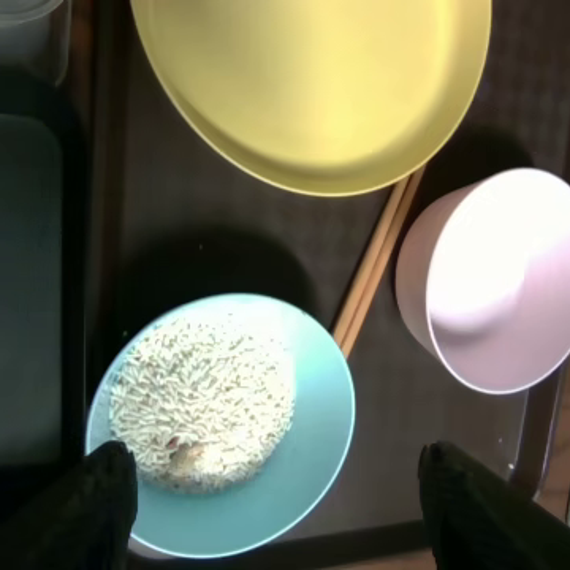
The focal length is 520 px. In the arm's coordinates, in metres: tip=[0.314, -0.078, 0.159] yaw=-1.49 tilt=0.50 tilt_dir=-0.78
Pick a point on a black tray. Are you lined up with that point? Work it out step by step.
Black tray: pixel (209, 235)
Spot straight below the gripper: (141, 311)
Error right in the image ≈ 0.033 m
Error up in the image ≈ 0.036 m
Image right, in the arm's axes = (cos(yaw), sin(yaw)) = (cos(-1.49), sin(-1.49)) = (0.081, -0.997)
Image up, in the arm's axes = (-sin(yaw), cos(yaw)) = (0.997, 0.081)
Move = error right × image right + error up × image up = 0.033 × (0.081, -0.997) + 0.036 × (0.997, 0.081) = (0.039, -0.030) m
New position = tip + move = (0.314, -0.078) + (0.039, -0.030) = (0.353, -0.108) m
Length of the move = √(0.039² + (-0.030)²) = 0.049 m
Lined up (within 0.02 m)? 0.049 ≥ 0.02, so no
